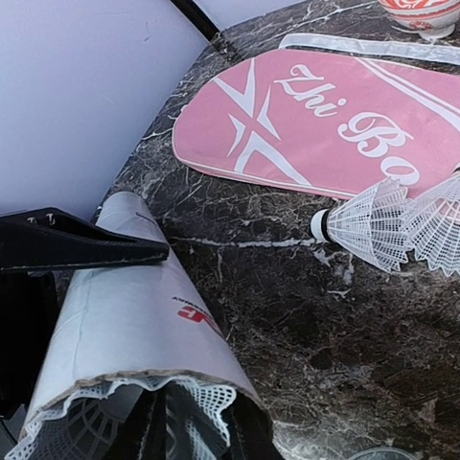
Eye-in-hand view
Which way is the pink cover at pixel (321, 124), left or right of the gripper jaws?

Aligning the TCP with the pink cover at pixel (321, 124) requires a shift to the right.

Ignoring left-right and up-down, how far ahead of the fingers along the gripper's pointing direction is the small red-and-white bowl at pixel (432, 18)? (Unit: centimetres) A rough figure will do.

Measured along the approach axis, the fingertips are short of the small red-and-white bowl at pixel (432, 18) by 23 cm.

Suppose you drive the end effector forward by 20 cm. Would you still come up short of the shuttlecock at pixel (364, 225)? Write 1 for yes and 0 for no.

0

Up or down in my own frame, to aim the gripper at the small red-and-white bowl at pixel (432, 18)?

In the end effector's frame, pointing straight at the small red-and-white bowl at pixel (432, 18) requires the gripper to move up.

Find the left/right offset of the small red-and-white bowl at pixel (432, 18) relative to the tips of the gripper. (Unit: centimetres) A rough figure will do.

The sideways correction needed to align the end effector with the small red-and-white bowl at pixel (432, 18) is 24 cm right.

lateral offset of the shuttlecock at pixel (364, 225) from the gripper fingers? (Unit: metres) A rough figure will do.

Relative to the jaws, the side-to-side position of the shuttlecock at pixel (364, 225) is 0.11 m right.

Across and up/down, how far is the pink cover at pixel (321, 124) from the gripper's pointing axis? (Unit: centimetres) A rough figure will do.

Aligning the claw with the pink cover at pixel (321, 124) in the gripper's frame takes 14 cm right and 5 cm up.

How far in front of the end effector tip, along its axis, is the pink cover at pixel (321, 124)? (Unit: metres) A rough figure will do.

Along the gripper's pointing direction, the pink cover at pixel (321, 124) lies ahead of the fingertips by 0.27 m.

